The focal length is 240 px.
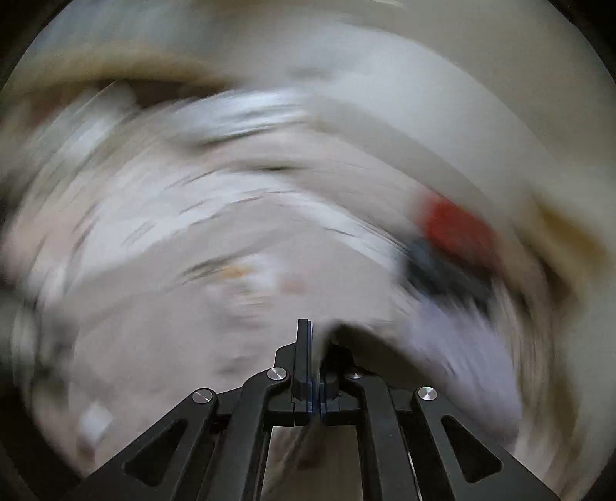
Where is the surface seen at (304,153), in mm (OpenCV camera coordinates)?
(-20, -415, 837)

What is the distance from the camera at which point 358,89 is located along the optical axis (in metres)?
1.022

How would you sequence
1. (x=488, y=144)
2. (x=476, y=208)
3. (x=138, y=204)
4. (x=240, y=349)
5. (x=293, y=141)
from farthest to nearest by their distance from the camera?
(x=476, y=208), (x=488, y=144), (x=293, y=141), (x=138, y=204), (x=240, y=349)

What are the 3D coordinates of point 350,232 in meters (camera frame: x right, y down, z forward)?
(0.122, -0.090, 0.708)

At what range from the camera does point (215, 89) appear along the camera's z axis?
38.41 inches

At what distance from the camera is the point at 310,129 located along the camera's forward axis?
1015 mm

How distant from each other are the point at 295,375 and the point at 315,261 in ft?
1.435

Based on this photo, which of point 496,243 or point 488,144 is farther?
point 488,144

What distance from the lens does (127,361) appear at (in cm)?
18.3

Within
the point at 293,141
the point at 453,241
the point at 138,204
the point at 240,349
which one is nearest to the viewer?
the point at 240,349

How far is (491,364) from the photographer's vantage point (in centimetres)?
26.4

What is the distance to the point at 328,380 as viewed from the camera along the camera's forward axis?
0.081m

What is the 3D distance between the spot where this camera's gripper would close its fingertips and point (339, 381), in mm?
50

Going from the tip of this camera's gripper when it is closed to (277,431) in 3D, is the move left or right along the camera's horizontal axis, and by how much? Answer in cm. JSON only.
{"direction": "left", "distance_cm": 3.6}

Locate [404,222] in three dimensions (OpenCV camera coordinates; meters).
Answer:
(0.350, -0.147, 0.821)

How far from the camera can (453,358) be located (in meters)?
0.277

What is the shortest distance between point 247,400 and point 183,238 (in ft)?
1.312

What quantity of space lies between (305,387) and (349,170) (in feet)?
2.967

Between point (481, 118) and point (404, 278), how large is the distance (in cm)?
119.6

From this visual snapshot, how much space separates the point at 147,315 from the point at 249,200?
1.450 feet

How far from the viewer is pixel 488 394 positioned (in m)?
0.218

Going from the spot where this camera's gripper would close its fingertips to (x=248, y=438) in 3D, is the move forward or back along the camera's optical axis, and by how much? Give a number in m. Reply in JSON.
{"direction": "back", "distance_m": 0.079}

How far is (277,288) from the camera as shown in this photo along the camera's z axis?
0.398m

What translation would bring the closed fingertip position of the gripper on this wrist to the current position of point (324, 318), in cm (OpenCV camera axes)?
(2.3, 5.6, 25.9)

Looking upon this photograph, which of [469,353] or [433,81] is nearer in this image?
[469,353]

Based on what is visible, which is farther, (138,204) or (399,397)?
(138,204)

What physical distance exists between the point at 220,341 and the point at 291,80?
138.3 centimetres
